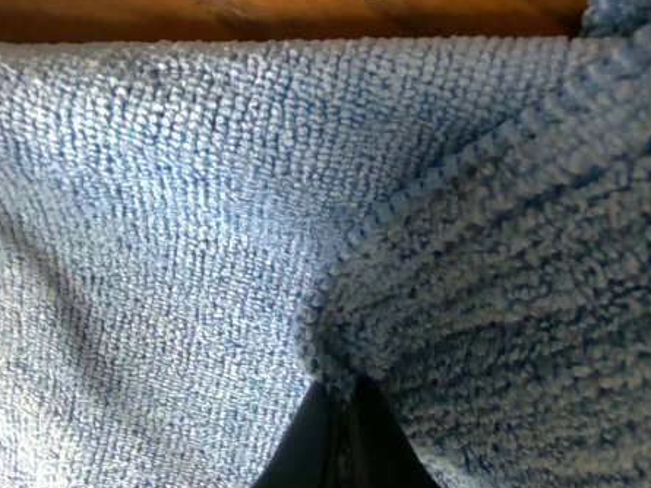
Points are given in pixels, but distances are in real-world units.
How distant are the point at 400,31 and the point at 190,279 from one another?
0.062 m

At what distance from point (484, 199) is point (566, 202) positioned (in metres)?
0.014

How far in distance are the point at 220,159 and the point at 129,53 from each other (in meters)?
0.024

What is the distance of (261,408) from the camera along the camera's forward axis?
4.12 inches

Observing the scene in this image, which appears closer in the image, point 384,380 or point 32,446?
point 384,380

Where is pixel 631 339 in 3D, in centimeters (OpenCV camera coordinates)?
(5.7, 1.8, 8.6)

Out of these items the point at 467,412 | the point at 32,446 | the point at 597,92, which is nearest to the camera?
the point at 597,92

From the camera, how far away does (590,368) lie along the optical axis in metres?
0.089

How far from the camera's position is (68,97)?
0.279 ft

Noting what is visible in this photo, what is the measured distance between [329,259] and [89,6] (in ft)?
0.205

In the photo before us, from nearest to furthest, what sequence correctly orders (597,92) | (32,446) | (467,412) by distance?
1. (597,92)
2. (467,412)
3. (32,446)

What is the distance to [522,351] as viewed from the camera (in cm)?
9.1

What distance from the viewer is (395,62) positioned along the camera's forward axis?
0.078m

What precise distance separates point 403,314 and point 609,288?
3.8 cm

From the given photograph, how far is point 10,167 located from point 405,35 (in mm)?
79

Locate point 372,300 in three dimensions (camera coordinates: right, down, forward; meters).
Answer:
(0.009, 0.011, 0.095)

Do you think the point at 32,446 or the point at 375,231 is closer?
the point at 375,231

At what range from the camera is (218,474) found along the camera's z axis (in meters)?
0.112

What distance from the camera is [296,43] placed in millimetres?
79

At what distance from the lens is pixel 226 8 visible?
0.081m

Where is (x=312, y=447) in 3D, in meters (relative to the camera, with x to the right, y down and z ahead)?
(-0.002, 0.029, 0.069)

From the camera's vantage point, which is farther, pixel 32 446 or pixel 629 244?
pixel 32 446

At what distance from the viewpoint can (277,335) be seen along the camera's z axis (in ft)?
0.325
